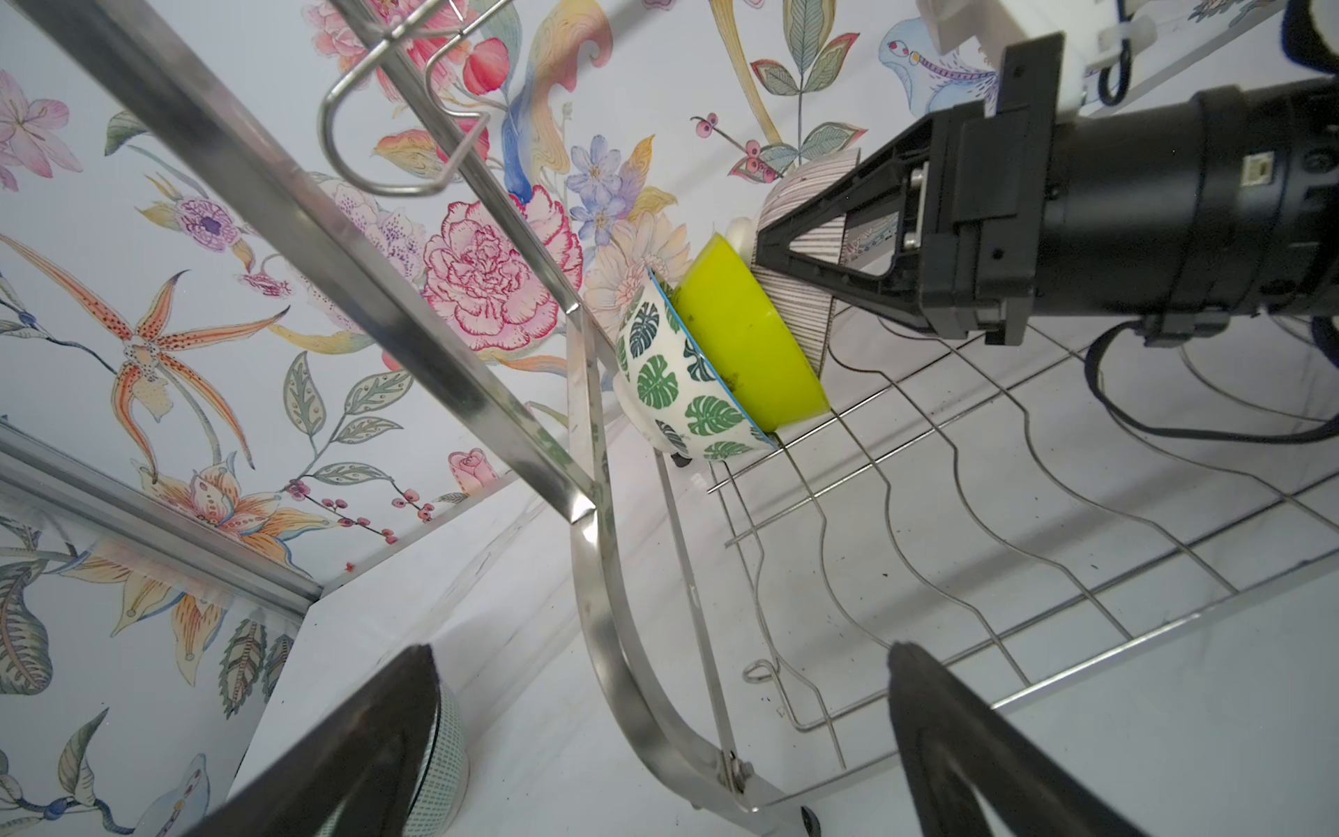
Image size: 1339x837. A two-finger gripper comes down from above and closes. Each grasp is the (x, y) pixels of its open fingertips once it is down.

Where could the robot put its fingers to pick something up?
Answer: [[699, 667], [741, 642]]

